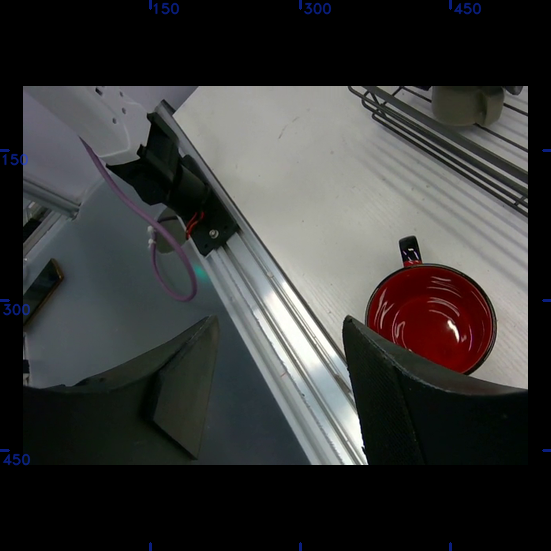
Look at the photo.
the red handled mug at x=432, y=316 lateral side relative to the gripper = right
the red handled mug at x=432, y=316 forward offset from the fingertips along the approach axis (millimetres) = 73
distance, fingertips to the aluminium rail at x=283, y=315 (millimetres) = 220
